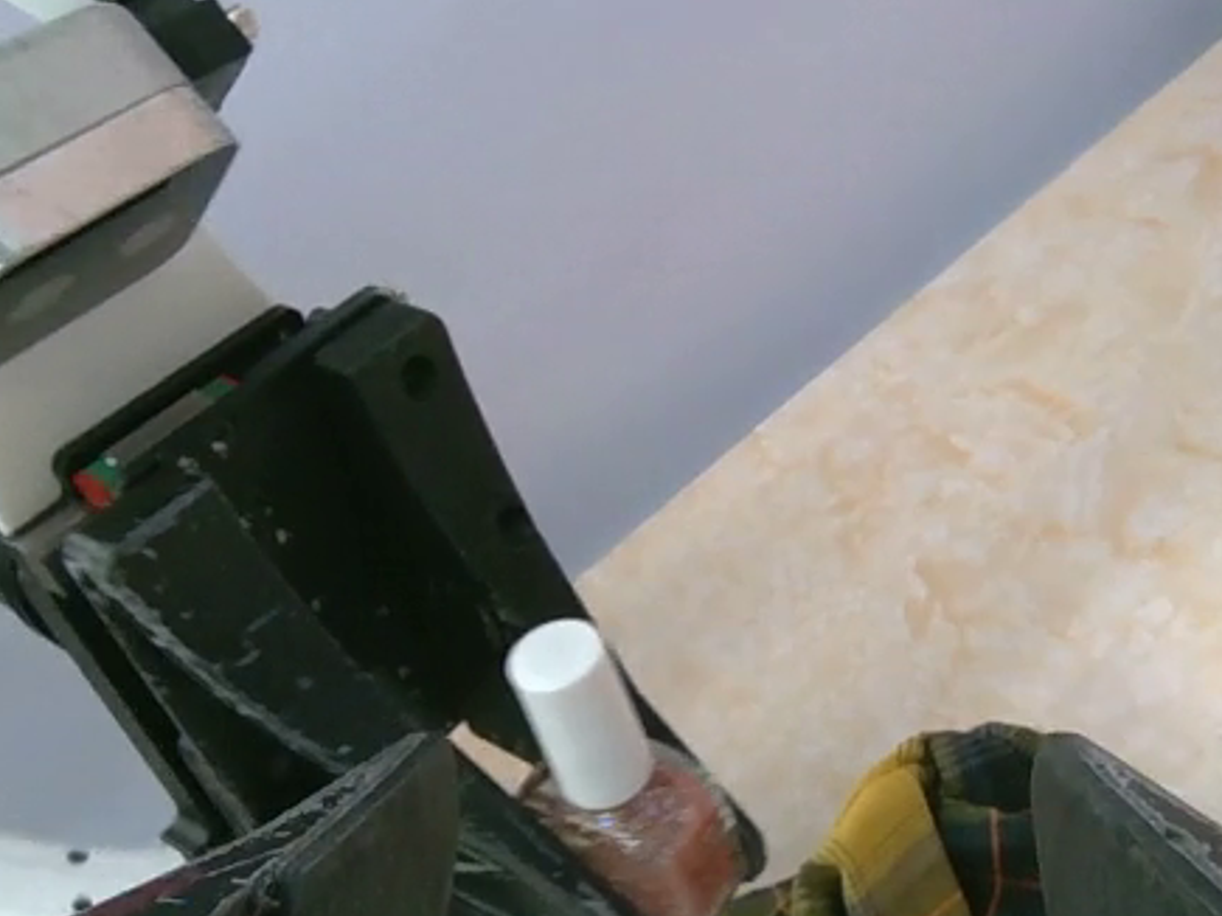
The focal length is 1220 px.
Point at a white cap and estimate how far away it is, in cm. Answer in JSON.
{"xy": [557, 664], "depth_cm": 19.5}
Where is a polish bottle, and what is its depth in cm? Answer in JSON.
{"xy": [633, 805], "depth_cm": 20.8}
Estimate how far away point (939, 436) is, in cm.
64.7
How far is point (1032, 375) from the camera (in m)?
0.642
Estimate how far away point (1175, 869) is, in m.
0.098
